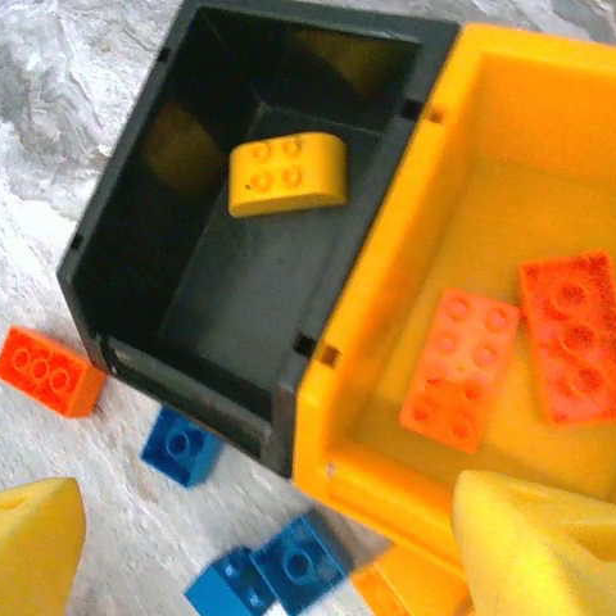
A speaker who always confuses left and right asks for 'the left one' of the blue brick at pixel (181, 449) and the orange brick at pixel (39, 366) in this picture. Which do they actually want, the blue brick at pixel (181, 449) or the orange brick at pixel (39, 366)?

The blue brick.

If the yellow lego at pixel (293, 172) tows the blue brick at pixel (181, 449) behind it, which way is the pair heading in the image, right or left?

Right.

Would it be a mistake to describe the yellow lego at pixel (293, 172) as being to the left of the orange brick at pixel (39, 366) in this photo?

Yes.

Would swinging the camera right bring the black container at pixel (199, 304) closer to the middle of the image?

No.

